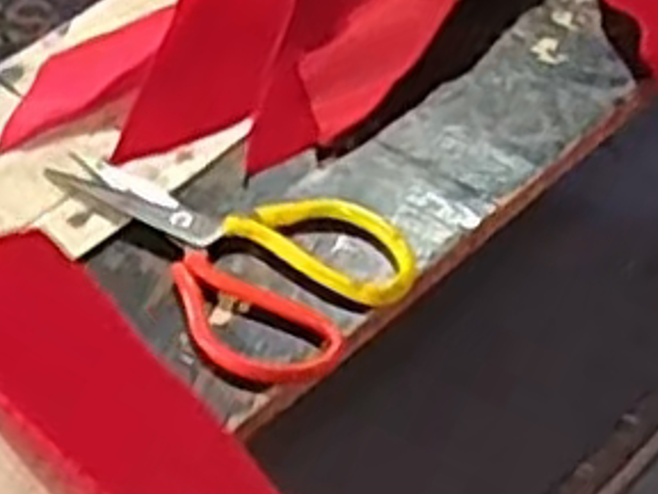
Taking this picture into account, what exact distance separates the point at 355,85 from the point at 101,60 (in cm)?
14.6

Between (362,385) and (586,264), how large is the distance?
0.285m

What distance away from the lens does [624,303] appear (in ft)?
4.946

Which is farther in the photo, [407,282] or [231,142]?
[231,142]

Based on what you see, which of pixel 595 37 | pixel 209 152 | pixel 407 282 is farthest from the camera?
pixel 595 37

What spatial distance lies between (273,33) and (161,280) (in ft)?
0.558

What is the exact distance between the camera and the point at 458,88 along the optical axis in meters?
0.774

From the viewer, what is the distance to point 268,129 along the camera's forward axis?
0.744 metres

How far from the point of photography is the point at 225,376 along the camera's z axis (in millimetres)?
637

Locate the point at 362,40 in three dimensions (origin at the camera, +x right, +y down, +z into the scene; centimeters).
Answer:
(1.7, -11.3, 76.5)

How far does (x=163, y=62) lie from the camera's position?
74.3 cm

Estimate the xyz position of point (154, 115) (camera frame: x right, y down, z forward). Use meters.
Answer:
(-0.094, -0.071, 0.736)

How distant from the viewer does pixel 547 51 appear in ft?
2.614

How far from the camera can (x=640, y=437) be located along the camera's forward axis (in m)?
1.298

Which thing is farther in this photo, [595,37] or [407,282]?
[595,37]

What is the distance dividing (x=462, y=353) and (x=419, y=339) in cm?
5.6

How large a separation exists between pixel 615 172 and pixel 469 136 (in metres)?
0.956

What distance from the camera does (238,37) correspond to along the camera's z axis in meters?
0.752

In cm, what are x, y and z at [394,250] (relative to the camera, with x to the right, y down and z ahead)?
(3.1, 0.2, 66.5)

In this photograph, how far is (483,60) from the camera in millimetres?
790

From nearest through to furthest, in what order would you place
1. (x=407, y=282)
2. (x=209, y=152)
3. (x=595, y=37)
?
(x=407, y=282), (x=209, y=152), (x=595, y=37)

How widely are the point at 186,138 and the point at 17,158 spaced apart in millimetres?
92
